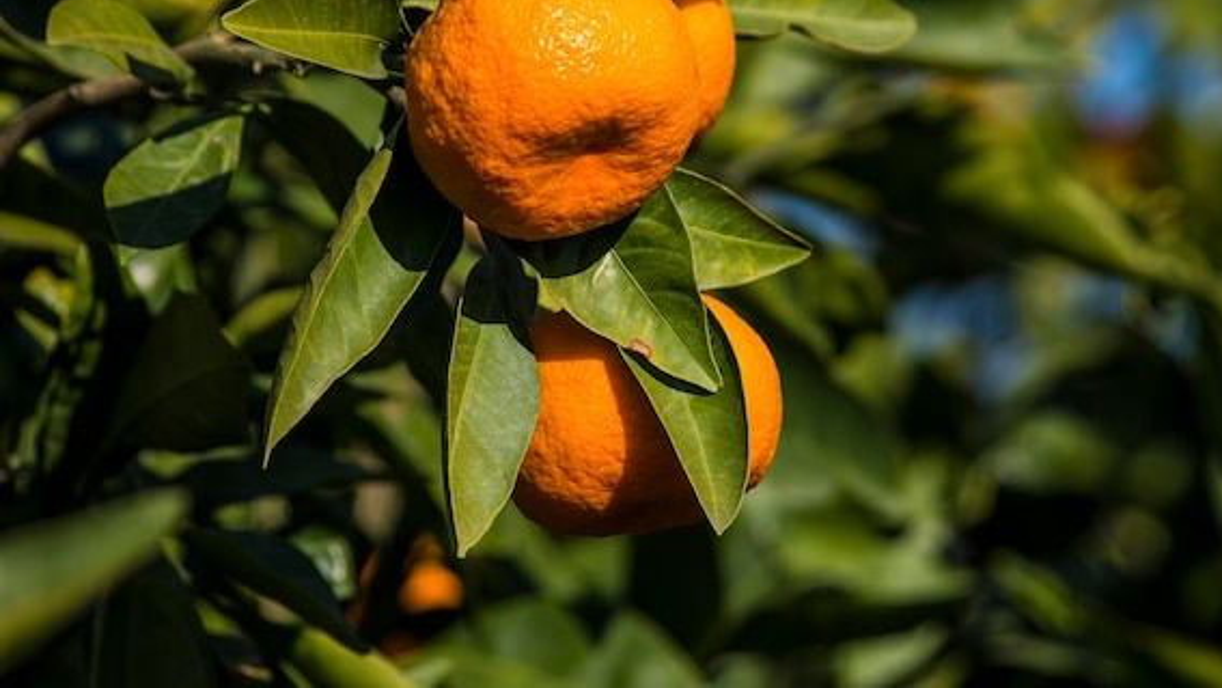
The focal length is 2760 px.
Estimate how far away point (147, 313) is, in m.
0.758
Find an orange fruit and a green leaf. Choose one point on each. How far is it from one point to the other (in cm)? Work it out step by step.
Orange fruit: at (550, 91), depth ≈ 60.3 cm
Green leaf: at (360, 283), depth ≈ 61.9 cm
Difference in the image plane ≈ 6.0 cm
Depth difference = 61.9 − 60.3 = 1.6 cm
Distance = √(difference in the image plane² + depth difference²) = √(6.0² + 1.6²) = 6.2 cm
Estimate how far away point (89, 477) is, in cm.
74.9
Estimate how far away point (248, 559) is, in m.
0.706
